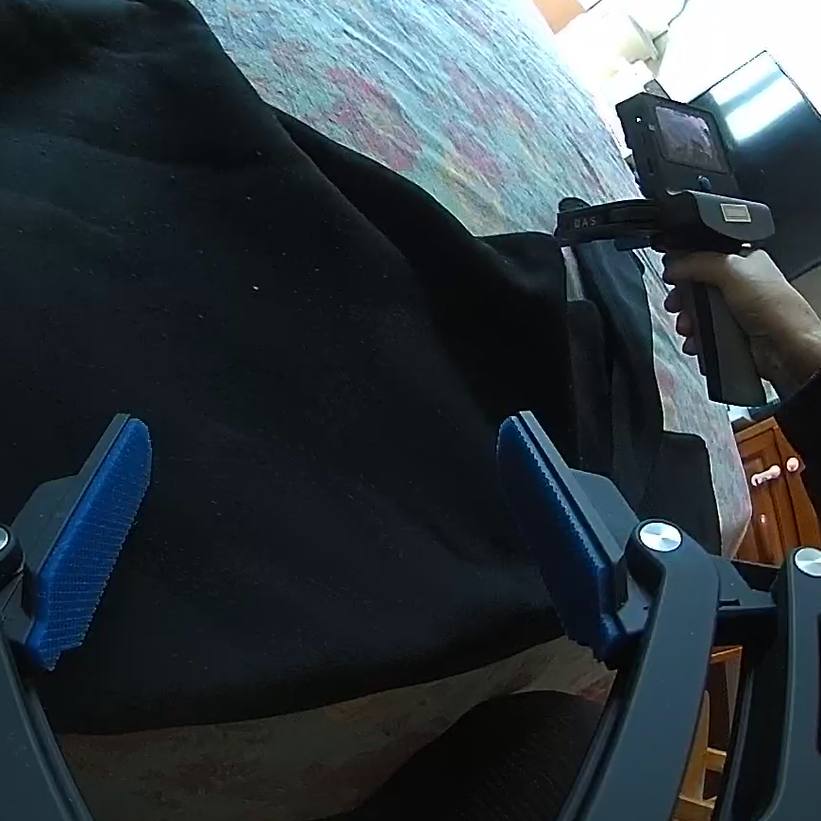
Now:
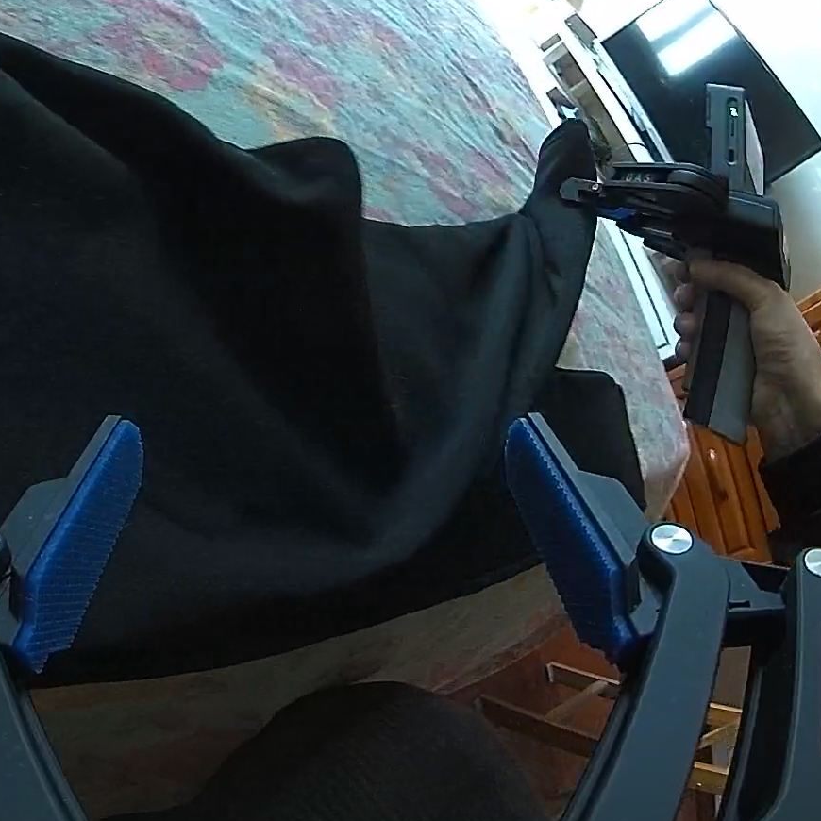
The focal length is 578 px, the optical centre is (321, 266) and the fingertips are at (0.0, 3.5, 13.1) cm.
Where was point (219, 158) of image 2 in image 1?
[470, 247]
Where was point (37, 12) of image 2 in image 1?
[279, 84]
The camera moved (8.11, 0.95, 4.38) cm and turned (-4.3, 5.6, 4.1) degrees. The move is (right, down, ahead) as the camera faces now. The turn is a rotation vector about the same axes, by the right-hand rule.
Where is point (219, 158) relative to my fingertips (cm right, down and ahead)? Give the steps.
Match in image 1: (470, 247)
Lens distortion: small
With the camera's turn undone = (470, 247) rotated by (4.3, -5.6, -4.1) degrees = (409, 196)
Parallax in x = 409 - 219 = 190 px
Pixels from centre = 409 - 321 = 88 px
Depth = (focal length × move right - pixels from centre × move ahead) / parallax = (578 × 8.11 - 88 × 4.38) / 190 = (4687.58 - 385.44) / 190 = 4302.14 / 190 = 22.6 cm
Right of the camera = (x - centre x) × depth / focal length = (219 - 321) × 22.6 / 578 = -4.0 cm
Down from the camera = (y - centre y) × depth / focal length = (158 - 266) × 22.6 / 578 = -4.2 cm
From the fingertips = (right, down, depth) - fingertips = (-4.0, -4.2, 22.6) - (0.0, 3.5, 13.1) = (-4.0, -7.7, 9.5) cm
If I closed now, would that point be between the fingertips? no
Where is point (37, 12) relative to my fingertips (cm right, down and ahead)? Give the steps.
Match in image 1: (279, 84)
Lens distortion: too large to triangulate
Depth ≈ 23.6 cm
Right of the camera ≈ -13.8 cm
Down from the camera ≈ -12.3 cm
From the fingertips = (right, down, depth) - fingertips = (-13.8, -12.3, 23.6) - (0.0, 3.5, 13.1) = (-13.8, -15.8, 10.5) cm
If I closed now, would that point be between the fingertips? no
